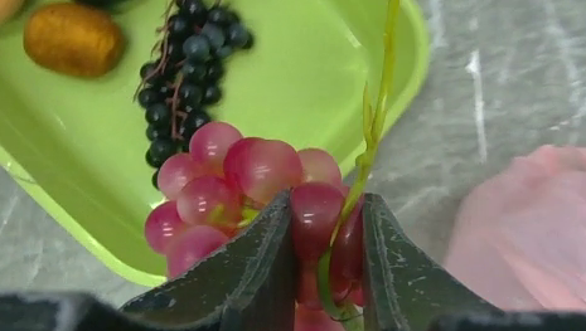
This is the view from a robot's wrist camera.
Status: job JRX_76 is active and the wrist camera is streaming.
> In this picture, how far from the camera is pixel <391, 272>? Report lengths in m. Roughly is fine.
approx. 0.09 meters
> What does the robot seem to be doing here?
It seems to be moving a bunch of pink grapes into or out of a green tray.
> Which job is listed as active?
JRX_76
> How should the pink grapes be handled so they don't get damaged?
Hold them gently, with just enough pressure to keep them from slipping.
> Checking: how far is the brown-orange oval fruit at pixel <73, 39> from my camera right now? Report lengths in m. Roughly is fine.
approx. 0.40 meters
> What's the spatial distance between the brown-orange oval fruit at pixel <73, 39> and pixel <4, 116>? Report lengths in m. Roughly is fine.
approx. 0.07 meters
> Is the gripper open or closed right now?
It looks closed around part of the pink bunch.
